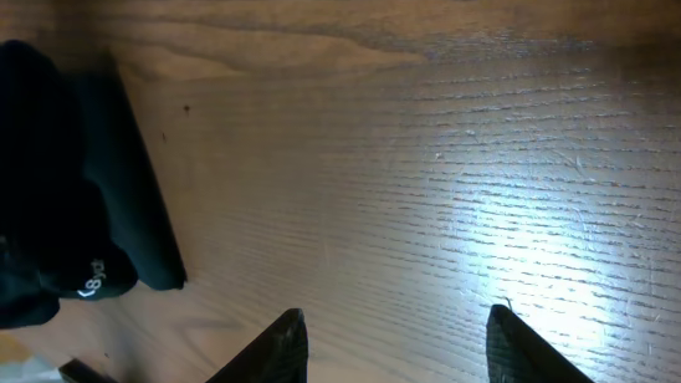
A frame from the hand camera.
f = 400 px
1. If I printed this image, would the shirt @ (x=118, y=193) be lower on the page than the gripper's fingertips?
No.
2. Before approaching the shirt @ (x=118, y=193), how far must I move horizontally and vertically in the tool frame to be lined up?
19.5 centimetres to the left; 4.7 centimetres down.
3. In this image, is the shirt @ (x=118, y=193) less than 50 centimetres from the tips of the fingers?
Yes.
